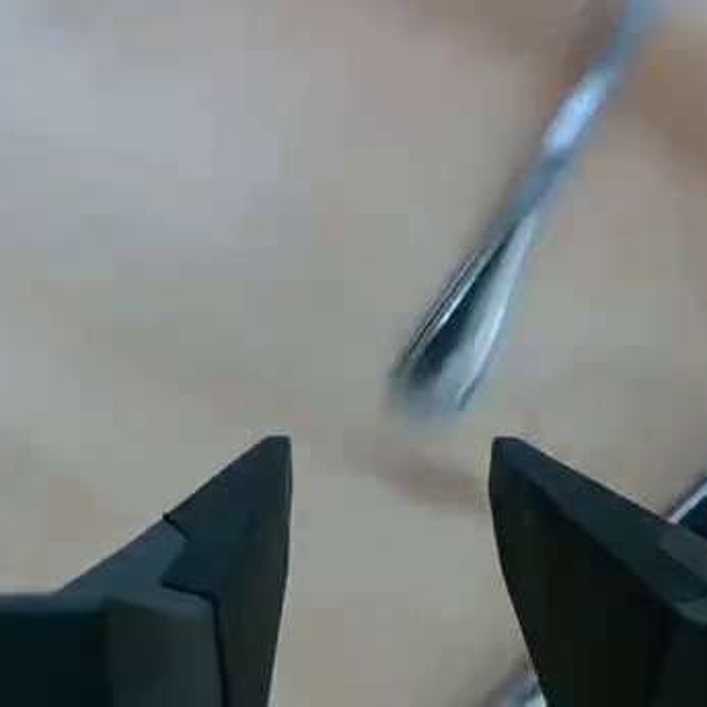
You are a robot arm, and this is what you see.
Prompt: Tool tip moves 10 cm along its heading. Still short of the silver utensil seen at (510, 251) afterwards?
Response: no

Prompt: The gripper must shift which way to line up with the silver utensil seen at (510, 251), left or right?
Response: right

